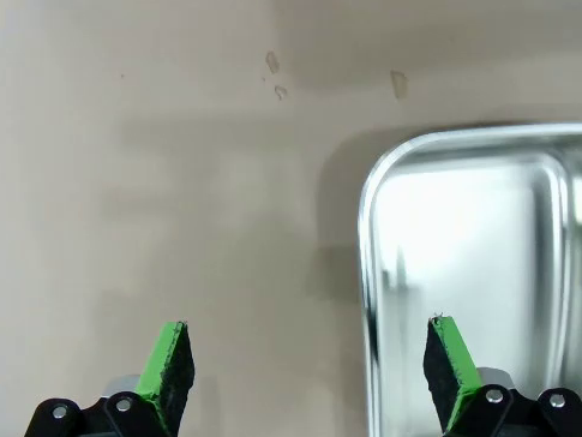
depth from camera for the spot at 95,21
around 0.186 m
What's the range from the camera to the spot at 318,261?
around 0.198 m
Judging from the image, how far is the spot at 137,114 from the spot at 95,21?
around 0.056 m
